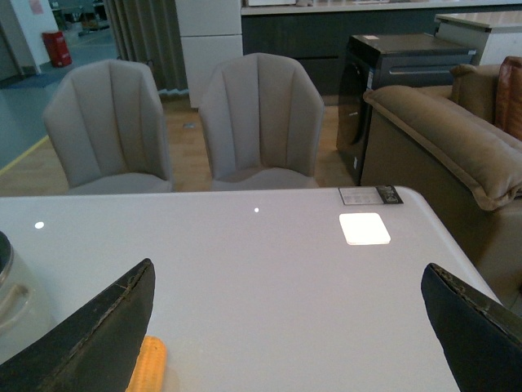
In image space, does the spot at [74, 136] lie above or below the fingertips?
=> above
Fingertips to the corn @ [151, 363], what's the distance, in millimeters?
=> approximately 359 mm
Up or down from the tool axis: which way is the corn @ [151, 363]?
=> down
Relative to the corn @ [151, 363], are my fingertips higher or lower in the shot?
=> higher
